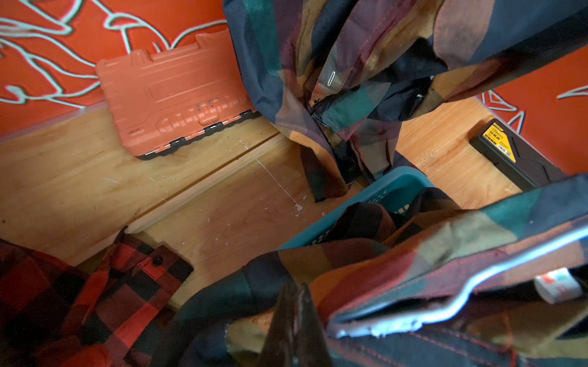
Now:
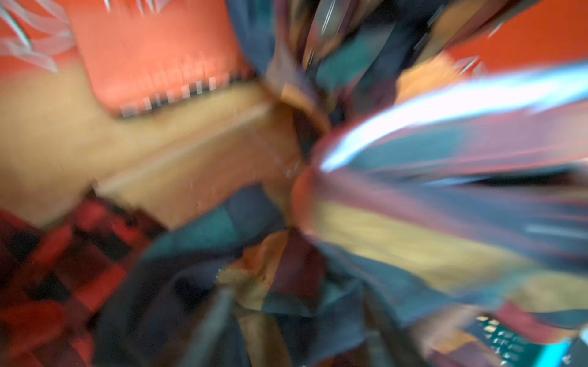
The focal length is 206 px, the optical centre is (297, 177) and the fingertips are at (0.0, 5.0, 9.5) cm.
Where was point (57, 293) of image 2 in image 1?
[100, 333]
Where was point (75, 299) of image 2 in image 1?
[115, 337]
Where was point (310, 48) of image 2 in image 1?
[316, 97]
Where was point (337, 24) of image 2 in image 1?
[341, 82]
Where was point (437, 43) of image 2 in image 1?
[436, 97]
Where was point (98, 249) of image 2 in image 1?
[131, 289]
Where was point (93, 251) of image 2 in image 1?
[127, 291]
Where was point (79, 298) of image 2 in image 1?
[118, 336]
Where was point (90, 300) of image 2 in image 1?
[127, 338]
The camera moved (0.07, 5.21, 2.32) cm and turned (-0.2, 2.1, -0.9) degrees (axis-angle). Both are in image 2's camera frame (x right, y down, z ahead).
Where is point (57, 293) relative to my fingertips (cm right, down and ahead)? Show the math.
In image 1: (100, 333)
Lens distortion: small, but non-square pixels can throw off triangulation
Depth: about 19.6 cm
Right of the camera: about -22.9 cm
Down from the camera: about 10.4 cm
Offset = (right, down, depth) - fingertips = (-22.9, 10.4, 19.6) - (0.0, 5.0, 9.5) = (-22.9, 5.4, 10.1) cm
Would the fingertips close on that exact spot? no
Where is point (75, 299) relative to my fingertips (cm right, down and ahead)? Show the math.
In image 1: (115, 337)
Lens distortion: small, but non-square pixels can throw off triangulation
Depth: about 20.0 cm
Right of the camera: about -21.6 cm
Down from the camera: about 11.1 cm
Offset = (right, down, depth) - fingertips = (-21.6, 11.1, 20.0) - (0.0, 5.0, 9.5) = (-21.6, 6.1, 10.5) cm
Would the fingertips close on that exact spot? no
